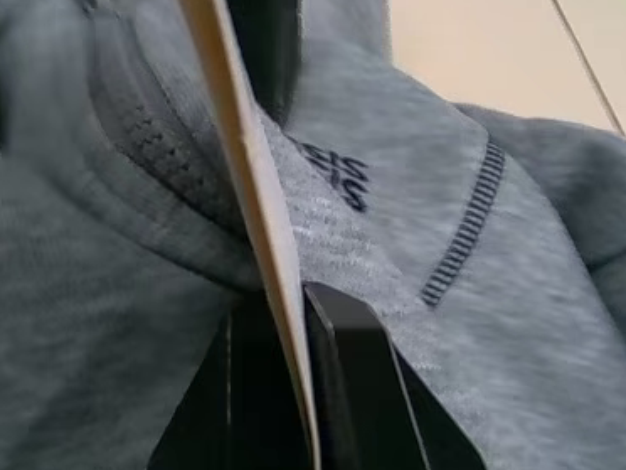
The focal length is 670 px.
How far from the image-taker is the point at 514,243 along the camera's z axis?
0.161 m

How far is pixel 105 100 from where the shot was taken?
11.0 cm

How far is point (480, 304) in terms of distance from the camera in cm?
15.1

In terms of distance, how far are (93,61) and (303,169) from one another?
0.043m

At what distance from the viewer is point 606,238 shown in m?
0.173

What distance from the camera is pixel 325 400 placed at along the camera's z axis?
0.069m

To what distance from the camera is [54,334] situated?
8.6cm

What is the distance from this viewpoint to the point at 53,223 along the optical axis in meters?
0.094

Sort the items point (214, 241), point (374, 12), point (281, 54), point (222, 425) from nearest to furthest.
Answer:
point (222, 425) → point (214, 241) → point (281, 54) → point (374, 12)

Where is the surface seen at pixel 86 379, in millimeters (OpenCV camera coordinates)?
(-31, 20, 87)

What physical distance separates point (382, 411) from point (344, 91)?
11.0cm

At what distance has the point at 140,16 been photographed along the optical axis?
0.117 meters

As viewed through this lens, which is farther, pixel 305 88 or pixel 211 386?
pixel 305 88

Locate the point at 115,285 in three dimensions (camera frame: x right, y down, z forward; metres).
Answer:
(-0.029, 0.007, 0.094)

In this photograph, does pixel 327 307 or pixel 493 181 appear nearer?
pixel 327 307

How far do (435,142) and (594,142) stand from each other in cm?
4.0

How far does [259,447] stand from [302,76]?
0.115 m

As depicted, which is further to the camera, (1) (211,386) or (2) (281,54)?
(2) (281,54)

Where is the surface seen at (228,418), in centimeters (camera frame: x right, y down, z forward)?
(-0.8, 1.8, 6.4)

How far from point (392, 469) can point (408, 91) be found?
12.2cm

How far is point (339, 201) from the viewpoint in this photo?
11.3 centimetres

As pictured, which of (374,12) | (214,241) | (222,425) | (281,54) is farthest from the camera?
(374,12)
